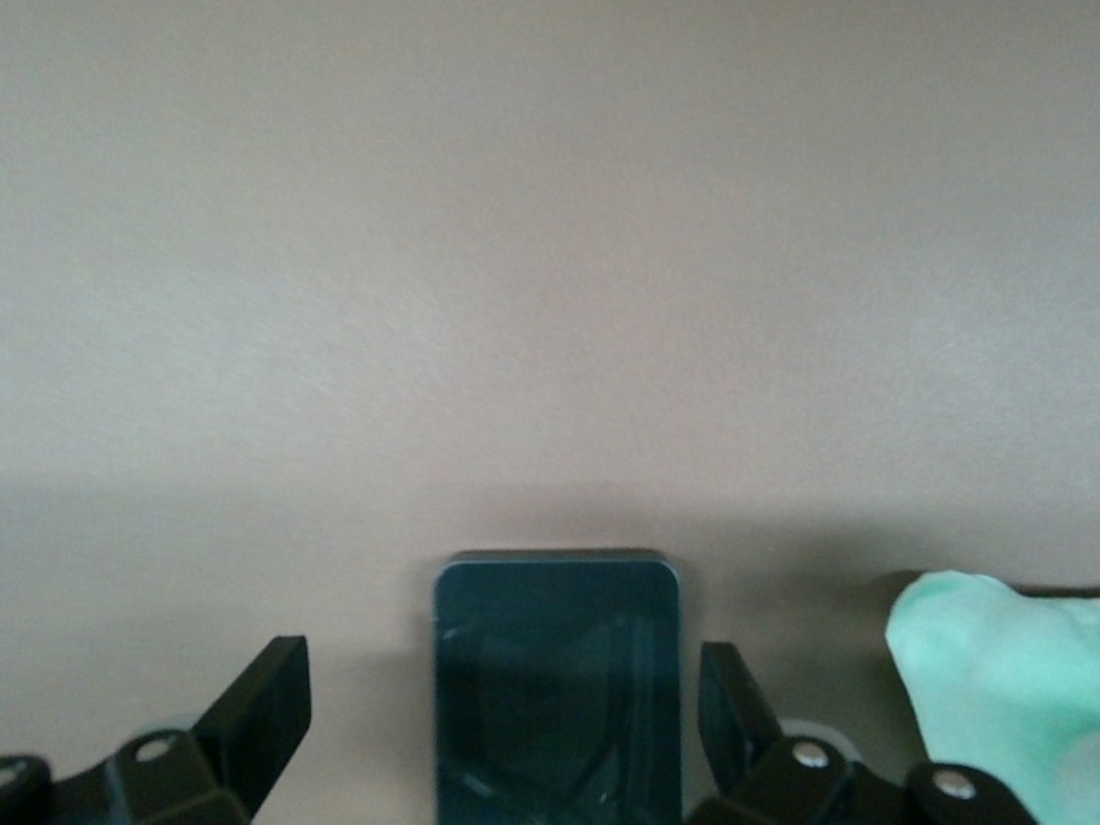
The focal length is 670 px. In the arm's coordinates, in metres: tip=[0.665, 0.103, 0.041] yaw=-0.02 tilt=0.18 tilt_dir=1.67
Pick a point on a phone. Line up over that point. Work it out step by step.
Phone: pixel (556, 643)
Where the gripper would land: (519, 624)
Error right in the picture ≈ 0.010 m
Error up in the picture ≈ -0.006 m
Picture right, in the arm's axes = (cos(yaw), sin(yaw)) = (cos(-0.02), sin(-0.02)) = (1.000, -0.020)
Picture up, in the arm's axes = (-sin(yaw), cos(yaw)) = (0.020, 1.000)
Move = error right · picture right + error up · picture up = 0.010 · (1.000, -0.020) + (-0.006) · (0.020, 1.000) = (0.010, -0.006) m
Goal = tip + move = (0.665, 0.103) + (0.010, -0.006) = (0.675, 0.097) m
Length of the move = √(0.010² + (-0.006)²) = 0.012 m
Lined up before the move (within 0.02 m)? 0.012 < 0.02, so yes
